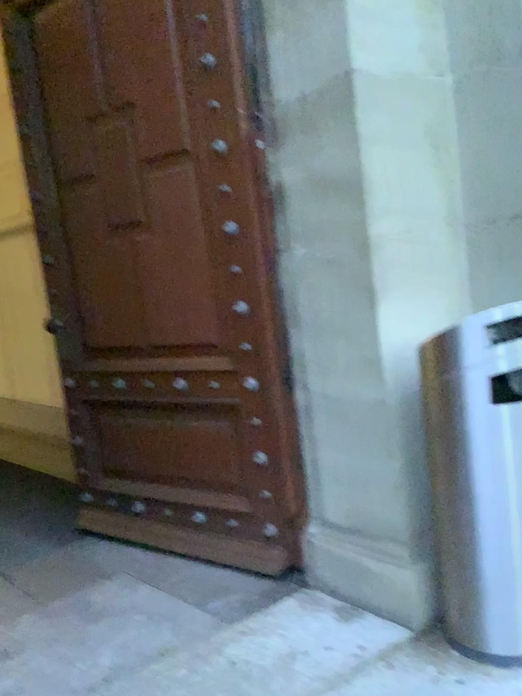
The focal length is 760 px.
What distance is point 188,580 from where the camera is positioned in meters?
3.11

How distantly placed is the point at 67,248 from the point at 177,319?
0.81 metres

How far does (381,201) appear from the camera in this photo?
2395mm

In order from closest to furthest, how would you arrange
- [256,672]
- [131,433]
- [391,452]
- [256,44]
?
[256,672]
[391,452]
[256,44]
[131,433]

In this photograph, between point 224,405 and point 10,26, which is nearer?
point 224,405

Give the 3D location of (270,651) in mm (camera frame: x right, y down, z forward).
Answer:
(30, 956, 2406)

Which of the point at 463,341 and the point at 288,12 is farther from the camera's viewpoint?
the point at 288,12

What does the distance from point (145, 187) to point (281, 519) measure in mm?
1480

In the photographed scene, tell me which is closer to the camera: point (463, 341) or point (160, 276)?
point (463, 341)

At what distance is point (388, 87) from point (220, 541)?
1934mm

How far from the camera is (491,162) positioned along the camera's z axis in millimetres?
2537

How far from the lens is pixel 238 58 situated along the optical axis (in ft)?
9.02

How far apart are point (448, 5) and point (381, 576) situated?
1.93 meters

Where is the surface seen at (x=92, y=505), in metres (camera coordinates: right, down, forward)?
(-0.84, 0.78, 3.77)

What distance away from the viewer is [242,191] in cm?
284

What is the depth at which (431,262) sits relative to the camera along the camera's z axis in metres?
2.55

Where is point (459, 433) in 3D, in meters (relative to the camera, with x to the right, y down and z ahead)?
(0.57, 0.24, 2.17)

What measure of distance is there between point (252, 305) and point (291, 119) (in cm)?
71

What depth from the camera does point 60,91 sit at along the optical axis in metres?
3.45

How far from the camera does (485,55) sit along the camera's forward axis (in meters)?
2.50

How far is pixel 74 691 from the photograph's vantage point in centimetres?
233

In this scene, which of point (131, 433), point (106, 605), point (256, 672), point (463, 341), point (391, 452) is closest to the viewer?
point (463, 341)

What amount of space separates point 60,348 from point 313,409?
5.24 feet
